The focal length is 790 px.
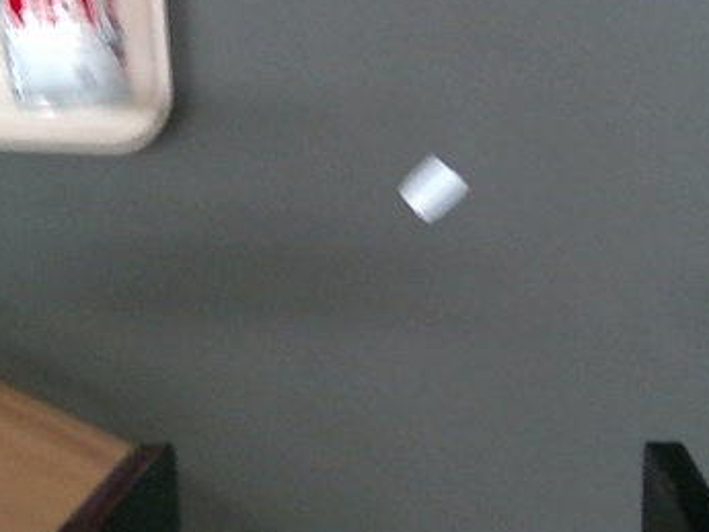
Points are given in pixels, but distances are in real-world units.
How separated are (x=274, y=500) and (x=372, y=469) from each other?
6.5cm

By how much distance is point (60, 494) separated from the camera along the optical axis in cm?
45.0

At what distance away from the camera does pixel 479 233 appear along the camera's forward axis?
16.38 inches

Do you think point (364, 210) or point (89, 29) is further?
point (364, 210)

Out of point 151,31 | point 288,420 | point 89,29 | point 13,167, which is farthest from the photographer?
point 288,420

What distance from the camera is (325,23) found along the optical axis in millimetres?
388

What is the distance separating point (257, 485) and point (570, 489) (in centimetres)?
18.6

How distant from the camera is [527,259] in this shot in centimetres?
41.7

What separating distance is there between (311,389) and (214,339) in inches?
2.41

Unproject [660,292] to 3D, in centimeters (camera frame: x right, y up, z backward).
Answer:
(16.4, -1.5, -41.3)

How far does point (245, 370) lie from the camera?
0.471 meters

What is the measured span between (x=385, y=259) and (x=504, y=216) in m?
0.068

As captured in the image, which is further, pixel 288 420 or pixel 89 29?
pixel 288 420

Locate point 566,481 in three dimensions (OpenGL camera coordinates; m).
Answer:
(0.125, -0.126, -0.467)

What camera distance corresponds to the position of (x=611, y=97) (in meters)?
0.378

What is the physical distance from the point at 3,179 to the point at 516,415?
0.312 metres

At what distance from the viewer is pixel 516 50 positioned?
1.236 feet

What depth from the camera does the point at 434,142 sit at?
1.317 ft

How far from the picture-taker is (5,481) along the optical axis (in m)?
0.441

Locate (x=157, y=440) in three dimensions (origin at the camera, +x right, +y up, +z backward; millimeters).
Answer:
(-115, -102, -499)

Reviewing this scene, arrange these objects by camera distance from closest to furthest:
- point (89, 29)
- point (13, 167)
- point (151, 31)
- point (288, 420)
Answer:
point (89, 29), point (151, 31), point (13, 167), point (288, 420)

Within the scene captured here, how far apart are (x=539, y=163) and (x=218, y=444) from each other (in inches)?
9.95

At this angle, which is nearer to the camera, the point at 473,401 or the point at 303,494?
the point at 473,401
